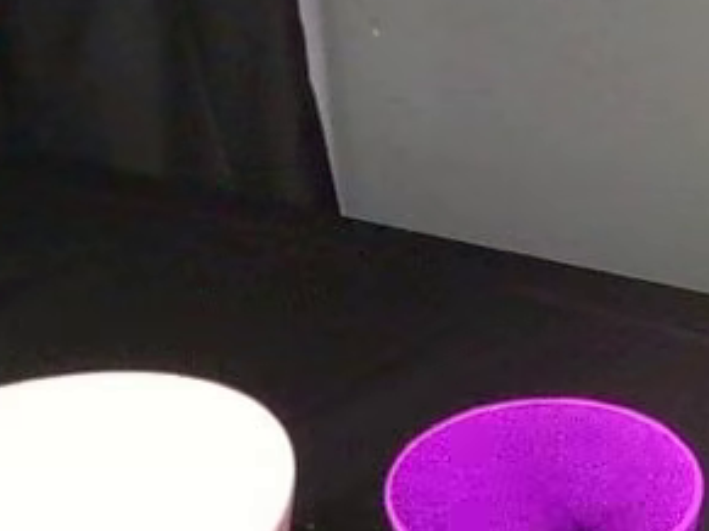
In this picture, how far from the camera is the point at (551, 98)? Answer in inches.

32.4 inches

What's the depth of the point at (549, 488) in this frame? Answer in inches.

8.8 inches

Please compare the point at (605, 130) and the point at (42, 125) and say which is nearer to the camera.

the point at (605, 130)

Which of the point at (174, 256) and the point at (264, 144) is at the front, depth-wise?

the point at (174, 256)

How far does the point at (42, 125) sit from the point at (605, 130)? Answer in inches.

20.4 inches

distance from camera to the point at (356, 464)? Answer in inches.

14.3 inches

